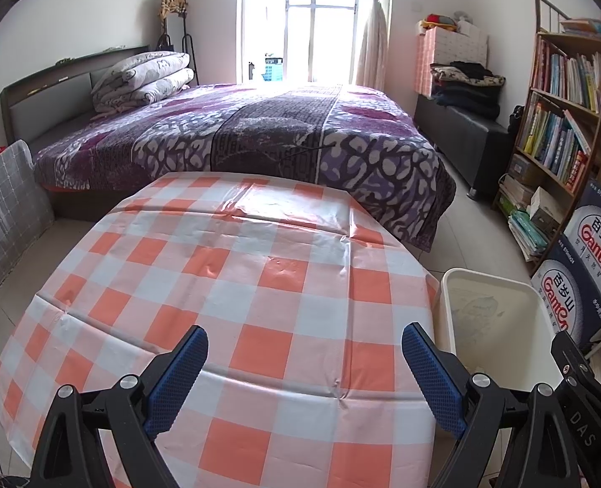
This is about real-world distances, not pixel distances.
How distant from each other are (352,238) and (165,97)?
1.775 meters

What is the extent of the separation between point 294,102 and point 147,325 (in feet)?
2.591

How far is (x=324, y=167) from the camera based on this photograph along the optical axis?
54.1 centimetres

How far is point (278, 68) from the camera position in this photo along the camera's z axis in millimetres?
2218

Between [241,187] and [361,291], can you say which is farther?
[241,187]

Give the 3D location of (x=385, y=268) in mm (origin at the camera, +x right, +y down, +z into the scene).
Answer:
(118, 34, 344)

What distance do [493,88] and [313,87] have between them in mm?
1265

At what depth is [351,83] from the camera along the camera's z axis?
210.2cm

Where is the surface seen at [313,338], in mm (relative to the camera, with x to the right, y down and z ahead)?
(13, 100, 260)

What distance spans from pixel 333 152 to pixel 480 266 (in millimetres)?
636

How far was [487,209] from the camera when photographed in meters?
1.030

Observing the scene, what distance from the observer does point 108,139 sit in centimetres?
65.7

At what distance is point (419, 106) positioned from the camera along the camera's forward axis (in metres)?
1.935

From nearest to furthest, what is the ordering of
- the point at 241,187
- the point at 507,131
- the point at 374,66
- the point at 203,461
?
the point at 203,461, the point at 241,187, the point at 507,131, the point at 374,66

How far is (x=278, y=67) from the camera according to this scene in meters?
2.210

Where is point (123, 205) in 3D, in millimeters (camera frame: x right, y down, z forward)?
(-375, -86, 450)

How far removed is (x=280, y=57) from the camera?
2133 millimetres

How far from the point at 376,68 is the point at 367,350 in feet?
7.906

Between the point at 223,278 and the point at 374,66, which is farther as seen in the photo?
the point at 374,66

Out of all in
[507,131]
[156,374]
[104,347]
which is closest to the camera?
[156,374]

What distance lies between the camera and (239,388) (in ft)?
0.703

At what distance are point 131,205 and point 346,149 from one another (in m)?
0.469

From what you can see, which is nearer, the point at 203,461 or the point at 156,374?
the point at 156,374
